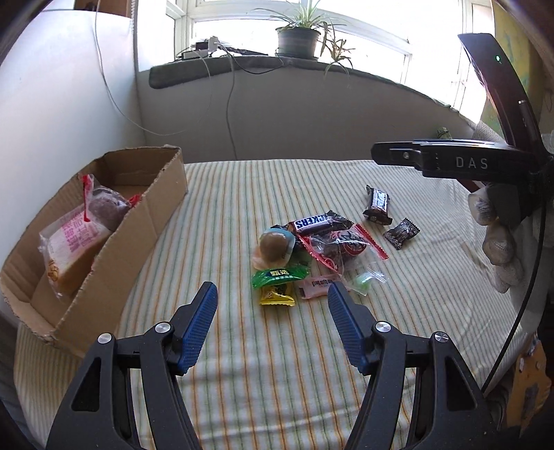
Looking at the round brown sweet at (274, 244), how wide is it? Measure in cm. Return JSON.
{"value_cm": 2.6}
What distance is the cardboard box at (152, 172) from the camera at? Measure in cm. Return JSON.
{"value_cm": 26.5}
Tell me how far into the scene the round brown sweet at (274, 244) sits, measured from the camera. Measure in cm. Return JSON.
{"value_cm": 19.3}
